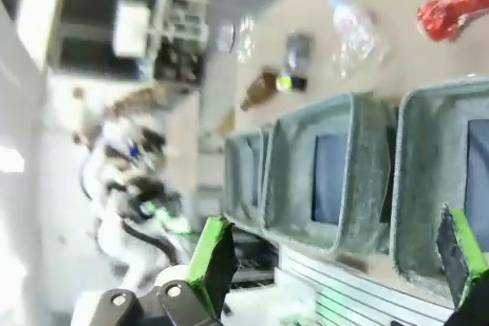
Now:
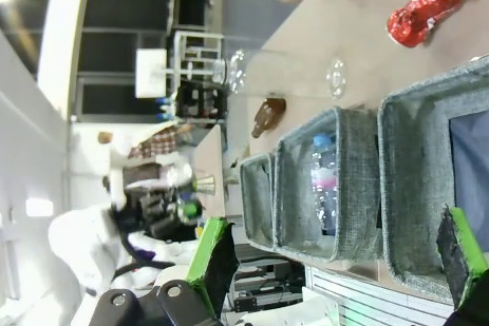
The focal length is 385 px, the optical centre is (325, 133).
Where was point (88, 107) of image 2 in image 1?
[64, 59]
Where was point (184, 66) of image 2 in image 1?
[166, 28]
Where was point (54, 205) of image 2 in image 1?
[25, 160]
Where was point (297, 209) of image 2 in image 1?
[286, 191]
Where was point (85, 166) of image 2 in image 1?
[56, 120]
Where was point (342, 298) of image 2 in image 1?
[319, 284]
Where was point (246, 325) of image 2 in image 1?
hidden
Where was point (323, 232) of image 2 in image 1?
[312, 218]
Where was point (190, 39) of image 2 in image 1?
[175, 1]
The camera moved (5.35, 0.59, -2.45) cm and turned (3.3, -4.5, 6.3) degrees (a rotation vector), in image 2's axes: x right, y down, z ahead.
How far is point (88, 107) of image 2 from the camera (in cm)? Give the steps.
Match in image 1: (64, 59)
Lens distortion: too large to triangulate
Depth ~ 497.1 cm
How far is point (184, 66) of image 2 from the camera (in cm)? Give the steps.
Match in image 1: (166, 28)
Lens distortion: too large to triangulate
Depth ~ 524.7 cm
